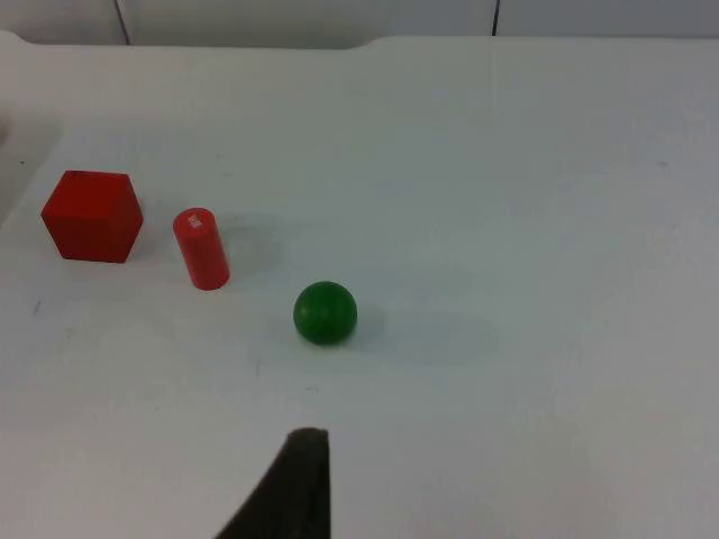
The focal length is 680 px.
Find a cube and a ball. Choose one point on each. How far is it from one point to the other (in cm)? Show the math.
Cube: at (92, 216), depth ≈ 49.3 cm
Ball: at (324, 312), depth ≈ 44.9 cm
Offset across the image ≈ 18.0 cm
Depth offset = 49.3 - 44.9 = 4.4 cm
Distance = sqrt(offset across the image^2 + depth offset^2) = sqrt(18.0^2 + 4.4^2) = 18.5 cm
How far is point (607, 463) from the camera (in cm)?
41.2
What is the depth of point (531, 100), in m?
0.655
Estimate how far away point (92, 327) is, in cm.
48.9
